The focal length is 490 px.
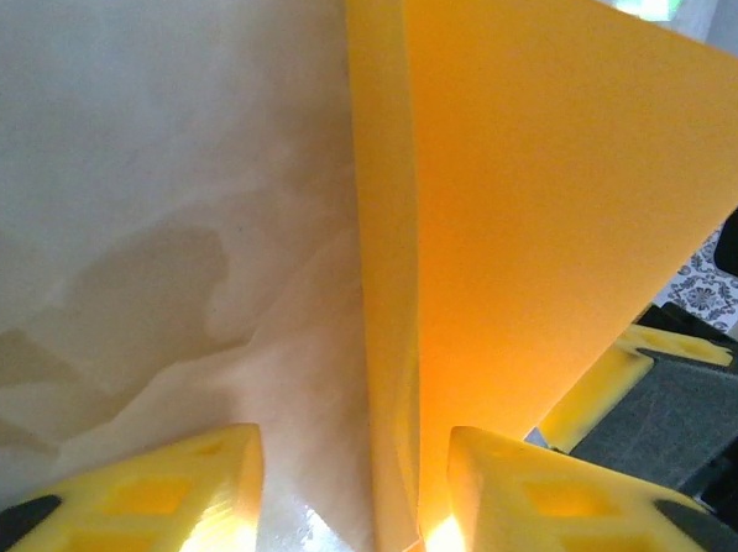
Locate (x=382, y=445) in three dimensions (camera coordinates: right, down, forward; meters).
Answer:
(0.004, 0.048, 0.138)

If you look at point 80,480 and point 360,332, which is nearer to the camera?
point 80,480

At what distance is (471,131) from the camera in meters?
0.09

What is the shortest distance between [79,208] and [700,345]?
0.16 meters

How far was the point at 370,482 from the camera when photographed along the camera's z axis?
0.15 m

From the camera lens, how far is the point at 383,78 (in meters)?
0.08

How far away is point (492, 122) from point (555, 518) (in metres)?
0.06

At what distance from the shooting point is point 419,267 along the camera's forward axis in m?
0.10

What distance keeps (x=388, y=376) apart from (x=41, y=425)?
0.244 feet

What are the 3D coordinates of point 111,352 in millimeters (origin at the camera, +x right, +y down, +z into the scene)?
(-37, 11, 69)

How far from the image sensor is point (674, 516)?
0.203ft

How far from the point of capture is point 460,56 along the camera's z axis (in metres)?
0.08

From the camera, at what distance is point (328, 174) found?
0.10 metres

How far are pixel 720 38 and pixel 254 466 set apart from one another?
657mm

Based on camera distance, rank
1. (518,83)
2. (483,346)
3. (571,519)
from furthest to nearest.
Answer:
1. (483,346)
2. (518,83)
3. (571,519)

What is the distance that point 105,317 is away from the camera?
0.07 meters

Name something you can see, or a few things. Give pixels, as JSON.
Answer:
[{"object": "plane", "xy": [545, 219]}]

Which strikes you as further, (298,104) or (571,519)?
(298,104)
